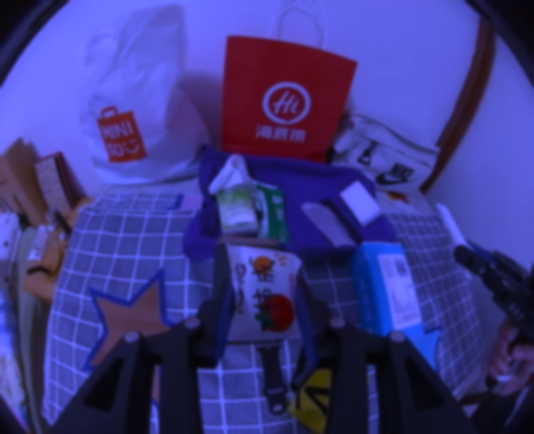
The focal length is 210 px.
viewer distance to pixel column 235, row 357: 0.214 meters.
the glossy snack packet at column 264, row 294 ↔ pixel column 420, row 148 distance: 0.559 meters.
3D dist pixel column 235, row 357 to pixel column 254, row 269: 0.167 meters.
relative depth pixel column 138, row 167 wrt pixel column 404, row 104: -0.101 meters.
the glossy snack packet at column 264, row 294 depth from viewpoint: 0.109 meters.
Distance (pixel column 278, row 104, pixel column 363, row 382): 0.379 meters.
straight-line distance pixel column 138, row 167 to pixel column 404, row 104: 0.679 meters.
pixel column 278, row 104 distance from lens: 0.310 meters.
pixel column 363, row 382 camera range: 0.044 meters.
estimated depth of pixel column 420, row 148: 0.389 meters.
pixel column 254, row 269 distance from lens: 0.115 meters.
